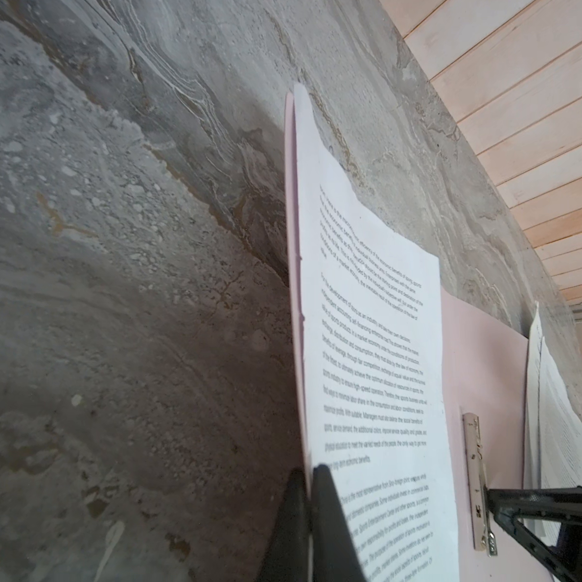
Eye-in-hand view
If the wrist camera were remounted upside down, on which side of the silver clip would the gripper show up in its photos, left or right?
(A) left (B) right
(B) right
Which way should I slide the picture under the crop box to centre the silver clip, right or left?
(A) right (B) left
(B) left
